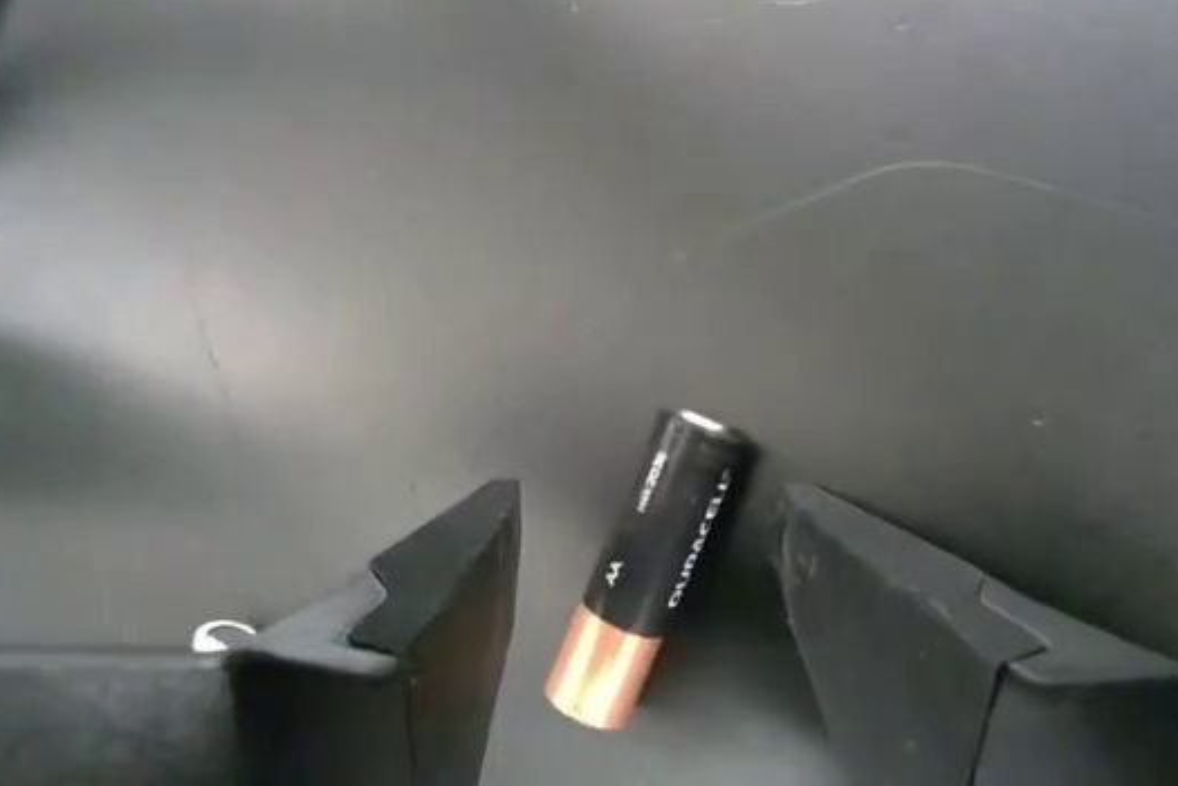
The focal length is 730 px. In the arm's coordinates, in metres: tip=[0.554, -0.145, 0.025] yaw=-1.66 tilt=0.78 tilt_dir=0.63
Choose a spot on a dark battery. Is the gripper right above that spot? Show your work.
Dark battery: pixel (663, 567)
Where the gripper would land: (657, 515)
Gap right in the picture ≈ 0.000 m
Gap up in the picture ≈ -0.008 m
Picture right, in the arm's axes = (cos(yaw), sin(yaw)) = (cos(-1.66), sin(-1.66)) = (-0.089, -0.996)
Picture up, in the arm's axes = (-sin(yaw), cos(yaw)) = (0.996, -0.089)
Move = gap right × picture right + gap up × picture up = 0.000 × (-0.089, -0.996) + (-0.008) × (0.996, -0.089) = (-0.008, 0.001) m
Target = tip + move = (0.554, -0.145) + (-0.008, 0.001) = (0.546, -0.144) m
Length of the move = √((-0.008)² + 0.001²) = 0.008 m
Lined up (within 0.02 m)? 0.008 < 0.02, so yes
